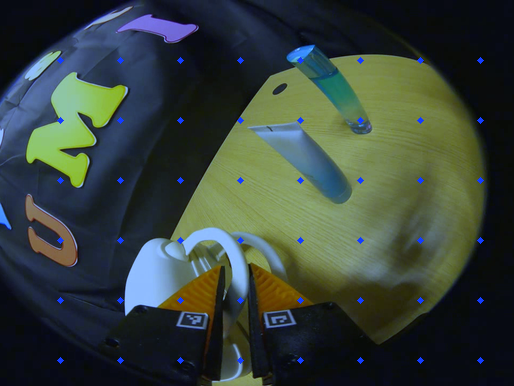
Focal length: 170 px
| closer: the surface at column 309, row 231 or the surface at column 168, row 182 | surface at column 309, row 231 |
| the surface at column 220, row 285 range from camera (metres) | 0.096 |
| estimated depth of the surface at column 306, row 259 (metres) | 0.183 |
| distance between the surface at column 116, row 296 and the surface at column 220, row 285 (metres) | 0.816 |
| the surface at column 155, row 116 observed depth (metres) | 0.375 |
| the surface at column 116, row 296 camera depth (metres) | 0.424 |
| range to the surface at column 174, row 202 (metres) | 0.502 |
